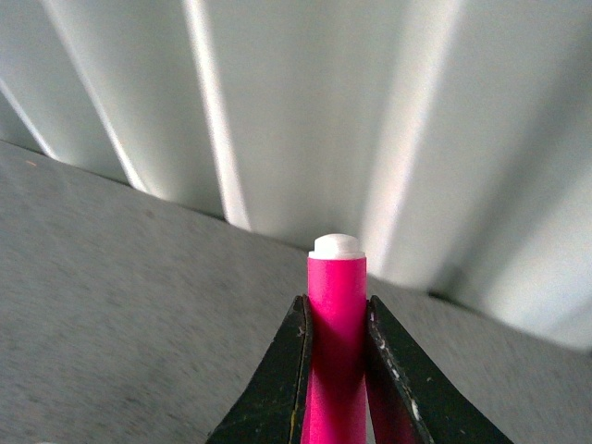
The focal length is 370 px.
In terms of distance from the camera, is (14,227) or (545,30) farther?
(14,227)

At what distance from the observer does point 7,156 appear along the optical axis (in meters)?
0.482

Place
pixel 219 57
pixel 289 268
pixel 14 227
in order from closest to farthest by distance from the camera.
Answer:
pixel 219 57, pixel 289 268, pixel 14 227

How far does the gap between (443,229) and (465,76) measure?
5.81 inches

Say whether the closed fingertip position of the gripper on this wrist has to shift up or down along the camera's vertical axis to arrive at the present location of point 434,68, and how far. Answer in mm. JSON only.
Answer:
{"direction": "up", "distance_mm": 107}

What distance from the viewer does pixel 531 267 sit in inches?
11.82

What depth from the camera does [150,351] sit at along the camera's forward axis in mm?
315

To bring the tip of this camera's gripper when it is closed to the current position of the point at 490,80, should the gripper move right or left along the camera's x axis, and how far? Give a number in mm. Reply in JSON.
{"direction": "right", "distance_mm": 98}

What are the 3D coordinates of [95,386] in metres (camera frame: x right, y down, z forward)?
(-0.164, 0.130, 0.298)

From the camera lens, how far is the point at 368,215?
0.347m

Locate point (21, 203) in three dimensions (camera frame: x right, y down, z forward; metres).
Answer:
(-0.323, -0.028, 0.428)

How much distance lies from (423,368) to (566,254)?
260 mm

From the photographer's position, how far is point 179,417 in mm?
282

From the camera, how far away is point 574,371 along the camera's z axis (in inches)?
11.73

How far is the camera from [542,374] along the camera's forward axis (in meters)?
0.298

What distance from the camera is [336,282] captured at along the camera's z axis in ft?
0.296

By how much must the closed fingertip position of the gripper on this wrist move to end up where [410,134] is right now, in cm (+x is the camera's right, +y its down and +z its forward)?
(6.6, -8.2, 13.8)

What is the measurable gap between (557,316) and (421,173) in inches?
7.39

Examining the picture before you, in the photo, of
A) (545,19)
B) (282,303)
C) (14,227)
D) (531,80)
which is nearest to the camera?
(545,19)

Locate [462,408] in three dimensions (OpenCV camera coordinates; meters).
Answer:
(0.028, 0.031, 0.061)

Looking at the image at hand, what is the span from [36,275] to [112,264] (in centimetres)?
7.3

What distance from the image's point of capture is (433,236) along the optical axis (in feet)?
1.045

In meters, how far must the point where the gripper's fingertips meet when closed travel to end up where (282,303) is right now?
0.248

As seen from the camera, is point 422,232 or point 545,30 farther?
point 422,232

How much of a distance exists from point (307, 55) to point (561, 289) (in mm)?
266

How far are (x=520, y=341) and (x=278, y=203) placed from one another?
255 mm

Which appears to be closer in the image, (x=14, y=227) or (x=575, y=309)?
(x=575, y=309)
